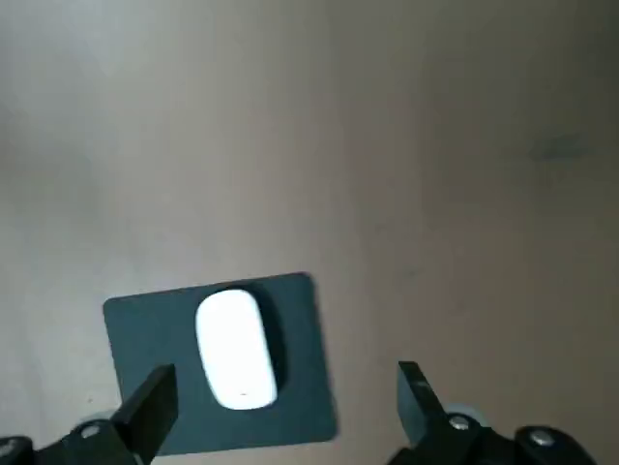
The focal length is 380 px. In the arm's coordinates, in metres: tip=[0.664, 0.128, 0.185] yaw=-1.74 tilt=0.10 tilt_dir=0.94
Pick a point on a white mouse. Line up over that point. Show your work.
White mouse: at (233, 348)
Going straight down, the gripper lands at: (319, 280)
Gap right in the image: about -0.077 m
Gap up in the image: about -0.061 m
Image right, in the arm's axes = (cos(yaw), sin(yaw)) = (cos(-1.74), sin(-1.74)) = (-0.168, -0.986)
Image up, in the arm's axes = (-sin(yaw), cos(yaw)) = (0.986, -0.168)
Move = gap right * image right + gap up * image up = -0.077 * (-0.168, -0.986) + (-0.061) * (0.986, -0.168) = (-0.047, 0.086) m
Goal = tip + move = (0.664, 0.128) + (-0.047, 0.086) = (0.617, 0.214) m
Length of the move = sqrt((-0.047)^2 + 0.086^2) = 0.098 m
Lined up already (within 0.02 m)? 0.098 >= 0.02, so no
